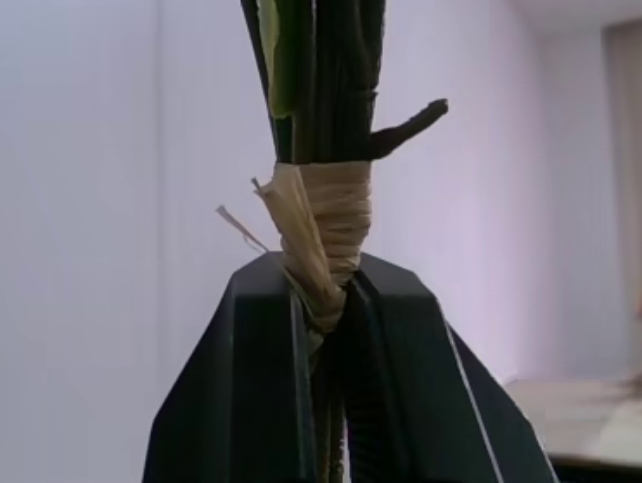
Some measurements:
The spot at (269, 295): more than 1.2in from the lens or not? yep
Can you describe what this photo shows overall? A dark two-fingered gripper is closed around a bundle of green stems bound with a tan, raffia-like tie. Behind it are plain pale walls, with a light-coloured surface at the lower right.
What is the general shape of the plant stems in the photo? Long and thin
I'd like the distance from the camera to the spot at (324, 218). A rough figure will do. It's 3in away.
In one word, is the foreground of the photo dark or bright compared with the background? Dark
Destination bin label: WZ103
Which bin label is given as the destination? The destination bin label is WZ103.
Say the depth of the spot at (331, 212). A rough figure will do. The depth is 3in.
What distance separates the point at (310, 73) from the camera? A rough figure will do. Roughly 4in from the viewpoint.
